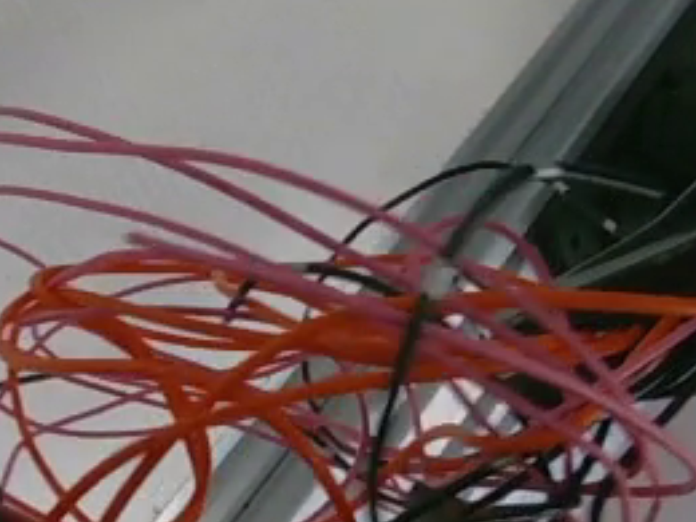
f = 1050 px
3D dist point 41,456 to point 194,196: 9 centimeters
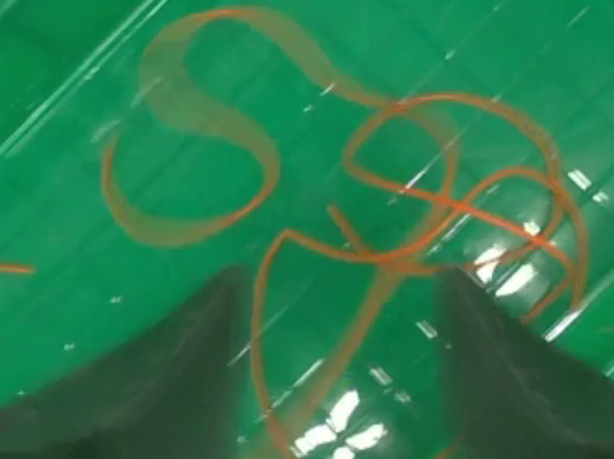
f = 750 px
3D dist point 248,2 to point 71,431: 30 centimeters
